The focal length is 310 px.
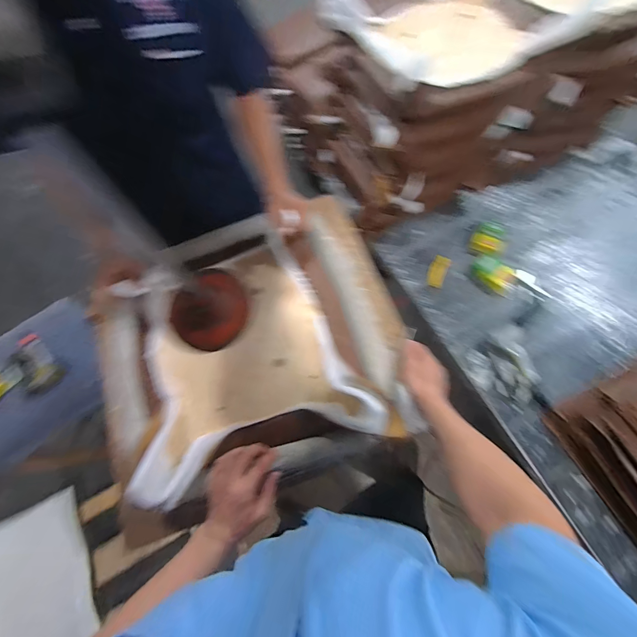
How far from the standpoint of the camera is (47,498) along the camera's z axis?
1464 mm

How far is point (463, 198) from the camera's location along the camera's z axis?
45.94 inches

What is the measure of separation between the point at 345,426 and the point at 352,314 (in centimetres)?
22.3

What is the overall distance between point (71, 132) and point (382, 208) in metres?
0.800

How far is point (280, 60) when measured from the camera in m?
1.547

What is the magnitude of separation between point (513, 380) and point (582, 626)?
0.799 m

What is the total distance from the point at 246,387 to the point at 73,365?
82.1 cm

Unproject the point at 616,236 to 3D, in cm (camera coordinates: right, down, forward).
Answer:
(99.4, -27.1, 103.8)

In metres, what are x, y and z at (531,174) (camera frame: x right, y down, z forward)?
(0.878, -0.591, 1.278)

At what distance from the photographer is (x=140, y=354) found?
2.131 feet

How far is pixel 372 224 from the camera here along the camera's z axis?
1060mm

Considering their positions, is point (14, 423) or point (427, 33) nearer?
point (427, 33)

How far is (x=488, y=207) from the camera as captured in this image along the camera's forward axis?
1157 mm

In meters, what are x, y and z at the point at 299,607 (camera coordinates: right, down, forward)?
(-0.014, 0.218, 0.231)

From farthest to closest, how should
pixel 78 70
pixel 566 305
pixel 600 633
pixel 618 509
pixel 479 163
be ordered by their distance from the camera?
pixel 479 163 → pixel 566 305 → pixel 618 509 → pixel 78 70 → pixel 600 633

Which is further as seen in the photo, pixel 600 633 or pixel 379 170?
pixel 379 170

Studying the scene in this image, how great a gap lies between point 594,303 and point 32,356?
74.72 inches

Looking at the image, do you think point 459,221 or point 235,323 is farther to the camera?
point 459,221

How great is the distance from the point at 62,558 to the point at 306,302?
1.764 meters

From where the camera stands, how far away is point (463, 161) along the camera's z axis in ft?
3.337

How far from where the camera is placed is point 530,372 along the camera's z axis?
89.9 centimetres

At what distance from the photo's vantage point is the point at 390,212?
101.4 cm

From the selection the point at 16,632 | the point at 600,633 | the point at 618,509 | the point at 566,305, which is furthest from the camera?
the point at 16,632
